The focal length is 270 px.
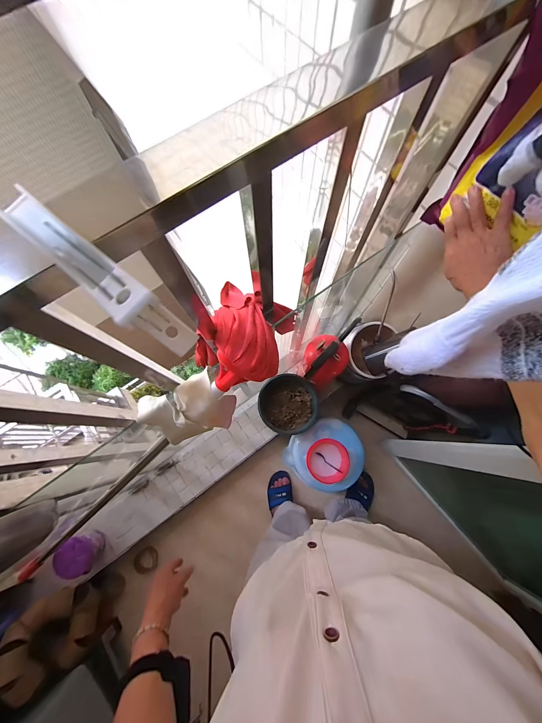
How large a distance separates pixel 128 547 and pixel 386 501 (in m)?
1.14

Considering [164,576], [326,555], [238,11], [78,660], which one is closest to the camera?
[326,555]

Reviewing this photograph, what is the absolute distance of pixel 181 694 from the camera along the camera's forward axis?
379 millimetres

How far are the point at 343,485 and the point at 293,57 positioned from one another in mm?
1294

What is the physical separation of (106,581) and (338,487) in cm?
100.0

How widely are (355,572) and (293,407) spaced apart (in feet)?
2.55

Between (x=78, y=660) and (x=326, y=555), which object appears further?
(x=78, y=660)

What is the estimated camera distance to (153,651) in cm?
38.7

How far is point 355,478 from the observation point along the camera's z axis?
104.2cm

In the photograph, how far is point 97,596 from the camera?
1.04 metres

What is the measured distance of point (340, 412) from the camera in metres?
1.31

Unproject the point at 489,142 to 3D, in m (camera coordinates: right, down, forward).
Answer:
(0.327, -0.327, 0.399)

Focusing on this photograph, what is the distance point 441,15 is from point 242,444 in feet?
4.03

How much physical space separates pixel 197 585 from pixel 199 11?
77.83 inches

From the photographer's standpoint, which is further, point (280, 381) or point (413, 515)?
point (413, 515)

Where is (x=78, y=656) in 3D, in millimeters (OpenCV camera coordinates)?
(-689, 1052, 954)

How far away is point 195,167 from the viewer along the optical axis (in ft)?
1.54

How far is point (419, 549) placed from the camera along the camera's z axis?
410 millimetres

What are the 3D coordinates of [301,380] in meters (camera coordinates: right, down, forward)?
(0.118, 0.074, 1.047)

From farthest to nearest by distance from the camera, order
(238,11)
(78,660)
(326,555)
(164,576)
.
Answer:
(78,660)
(238,11)
(164,576)
(326,555)

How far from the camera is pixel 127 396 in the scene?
1.790ft

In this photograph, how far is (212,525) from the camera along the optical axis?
1201 millimetres

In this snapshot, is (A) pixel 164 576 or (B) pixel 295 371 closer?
(A) pixel 164 576
